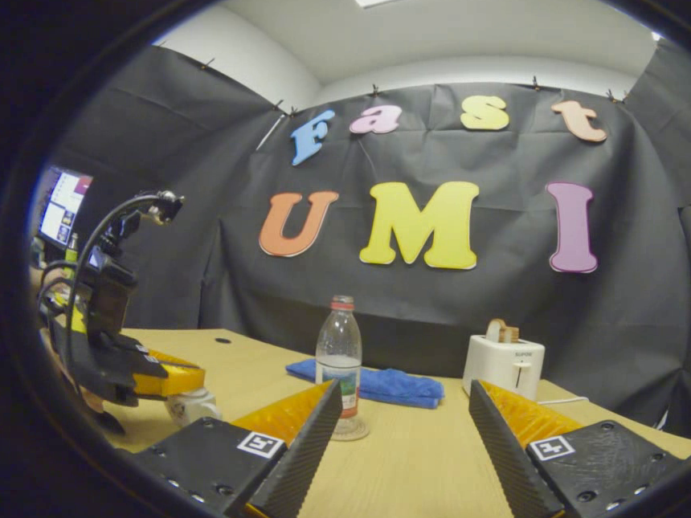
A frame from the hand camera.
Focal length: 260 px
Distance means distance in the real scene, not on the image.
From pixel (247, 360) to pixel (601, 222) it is 43.6 inches.
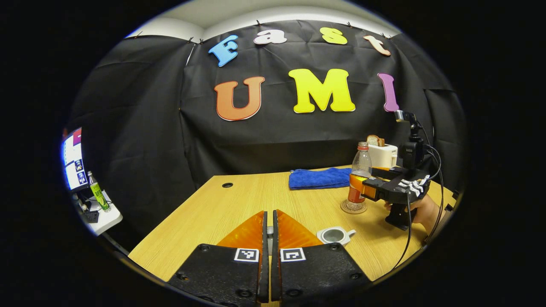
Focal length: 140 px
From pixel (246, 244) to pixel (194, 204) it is 17.7 inches.
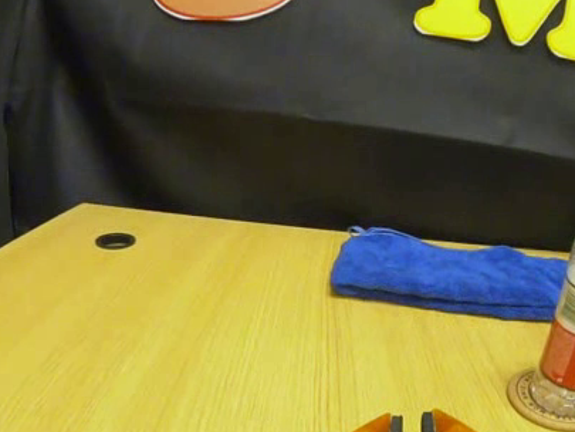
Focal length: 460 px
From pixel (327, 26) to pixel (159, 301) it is 18.3 inches.
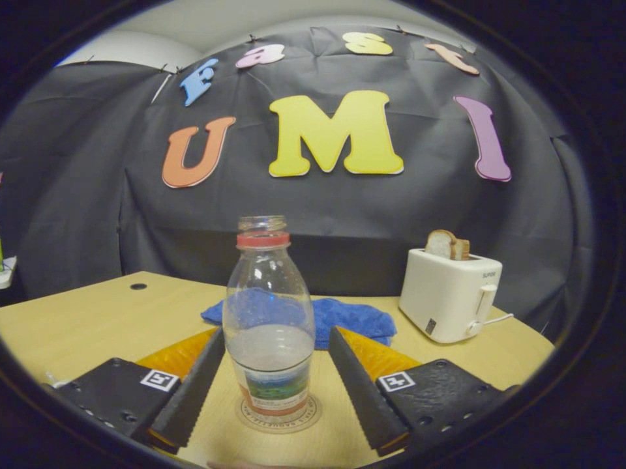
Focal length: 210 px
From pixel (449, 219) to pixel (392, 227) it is 6.5 inches.
